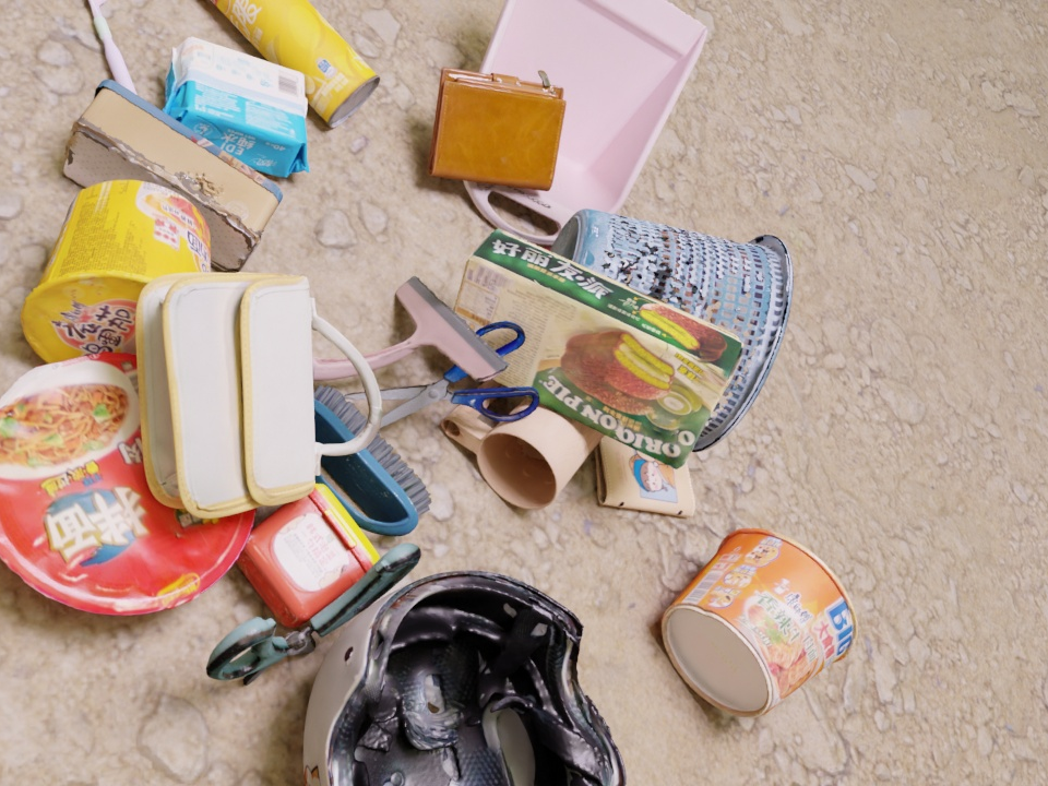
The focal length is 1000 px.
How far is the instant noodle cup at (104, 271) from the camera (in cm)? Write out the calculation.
Edges: (44, 268), (211, 268)
Real size across the view: about 12.6 cm
Size in pixels = 211 - 44 = 167 px
Distance = focal length * real size / size in pixels = 1000 * 12.6 / 167 = 75.4 cm
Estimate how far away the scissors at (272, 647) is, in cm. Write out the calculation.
Edges: (206, 672), (418, 561)
Real size across the view: about 16.5 cm
Size in pixels = sqrt((418 - 206)^2 + (672 - 561)^2) = 239 px
Distance = focal length * real size / size in pixels = 1000 * 16.5 / 239 = 69.0 cm
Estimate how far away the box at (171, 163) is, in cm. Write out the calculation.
Edges: (77, 119), (261, 236)
Real size across the view: about 18.0 cm
Size in pixels = sqrt((261 - 77)^2 + (236 - 119)^2) = 218 px
Distance = focal length * real size / size in pixels = 1000 * 18.0 / 218 = 82.6 cm
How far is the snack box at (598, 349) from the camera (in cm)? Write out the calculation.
Edges: (460, 284), (718, 404)
Real size across the view: about 24.7 cm
Size in pixels = sqrt((718 - 460)^2 + (404 - 284)^2) = 285 px
Distance = focal length * real size / size in pixels = 1000 * 24.7 / 285 = 86.7 cm
